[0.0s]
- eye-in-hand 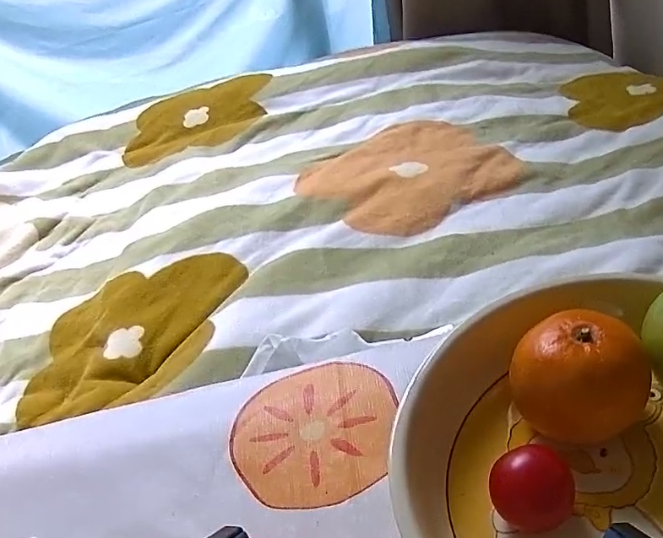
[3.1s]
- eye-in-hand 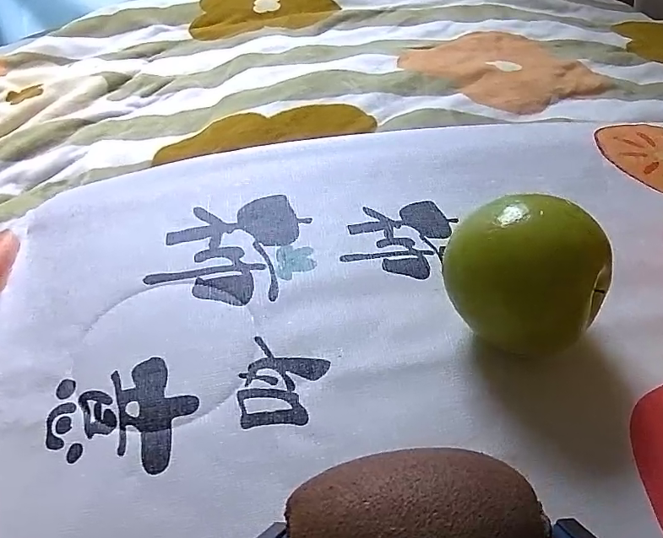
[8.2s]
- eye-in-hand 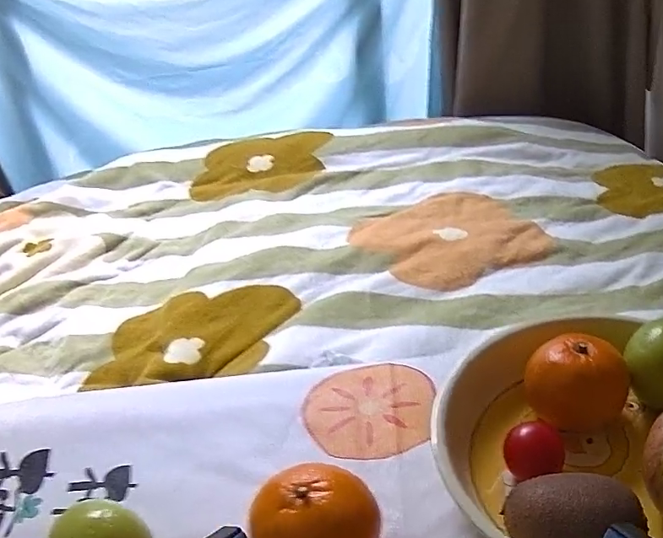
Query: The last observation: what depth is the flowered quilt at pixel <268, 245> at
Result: 37.3 in
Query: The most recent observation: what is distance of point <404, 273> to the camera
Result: 33.0 in
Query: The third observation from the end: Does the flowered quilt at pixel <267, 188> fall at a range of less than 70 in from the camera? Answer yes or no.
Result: yes
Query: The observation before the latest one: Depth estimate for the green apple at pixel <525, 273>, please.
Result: 7.3 in
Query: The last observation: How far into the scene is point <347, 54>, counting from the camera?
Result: 61.8 in
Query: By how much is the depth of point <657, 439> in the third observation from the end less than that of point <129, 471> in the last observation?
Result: 4.5 in
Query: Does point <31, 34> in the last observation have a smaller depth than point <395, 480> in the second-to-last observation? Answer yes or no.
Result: no
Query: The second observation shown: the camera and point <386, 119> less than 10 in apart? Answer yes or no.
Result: no
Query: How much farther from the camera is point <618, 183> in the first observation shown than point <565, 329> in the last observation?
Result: 14.1 in
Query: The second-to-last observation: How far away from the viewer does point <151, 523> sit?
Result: 6.6 in
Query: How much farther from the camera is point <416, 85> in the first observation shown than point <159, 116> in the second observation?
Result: 8.5 in
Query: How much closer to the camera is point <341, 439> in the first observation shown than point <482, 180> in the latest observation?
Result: 31.1 in
